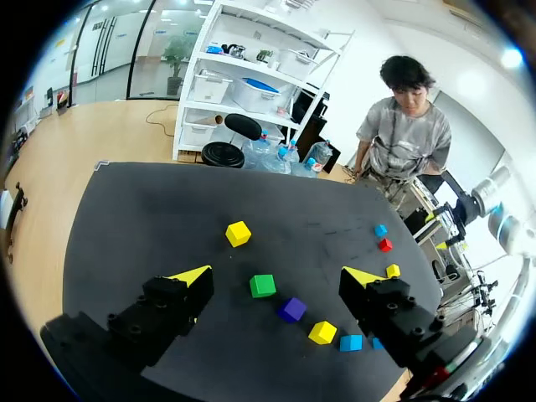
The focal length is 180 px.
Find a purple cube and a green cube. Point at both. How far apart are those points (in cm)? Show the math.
Purple cube: pixel (292, 309), depth ~ 23.1 cm
Green cube: pixel (261, 286), depth ~ 24.2 cm
Difference in the image plane ~ 5.9 cm
Depth difference = 24.2 - 23.1 = 1.1 cm
Distance = sqrt(difference in the image plane**2 + depth difference**2) = sqrt(5.9**2 + 1.1**2) = 6.0 cm
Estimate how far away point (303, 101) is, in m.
1.660
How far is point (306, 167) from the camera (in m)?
1.427
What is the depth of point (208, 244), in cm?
28.0
